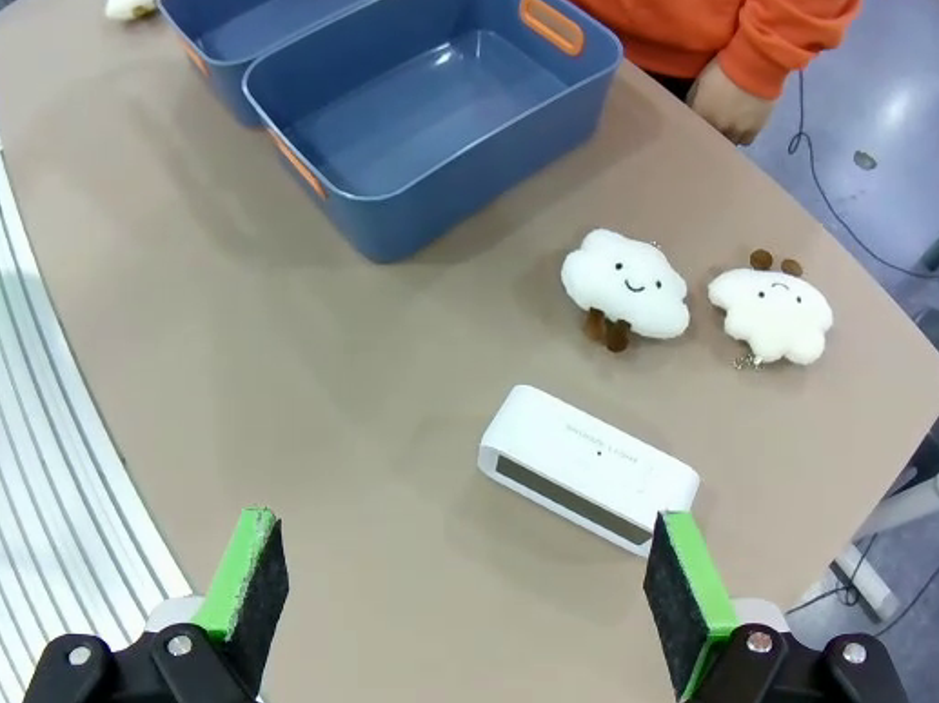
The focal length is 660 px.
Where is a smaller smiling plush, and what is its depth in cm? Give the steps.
Location: (629, 289)
Opposite edges: (597, 229), (650, 336)
Size in the image = sqrt((650 - 597)^2 + (336 - 229)^2) = 119 px
True size: about 9.0 cm
Distance = focal length * true size / size in the image = 660 * 9.0 / 119 = 49.9 cm
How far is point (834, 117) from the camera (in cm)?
176.7
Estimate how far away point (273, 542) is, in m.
0.123
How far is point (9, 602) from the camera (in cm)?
55.9
